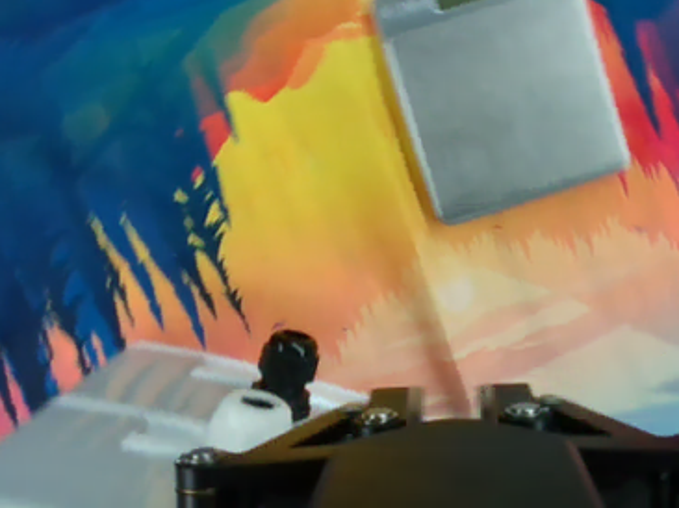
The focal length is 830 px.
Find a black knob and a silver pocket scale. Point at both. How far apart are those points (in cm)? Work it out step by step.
Black knob: at (290, 360), depth ≈ 37.2 cm
Silver pocket scale: at (501, 80), depth ≈ 44.2 cm
Difference across the image ≈ 16.5 cm
Depth difference = 44.2 − 37.2 = 7.0 cm
Distance = √(difference across the image² + depth difference²) = √(16.5² + 7.0²) = 17.9 cm
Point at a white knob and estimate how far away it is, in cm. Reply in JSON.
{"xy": [247, 416], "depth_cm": 28.3}
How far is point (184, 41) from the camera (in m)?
0.444
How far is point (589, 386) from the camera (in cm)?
47.3
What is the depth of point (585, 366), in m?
0.472
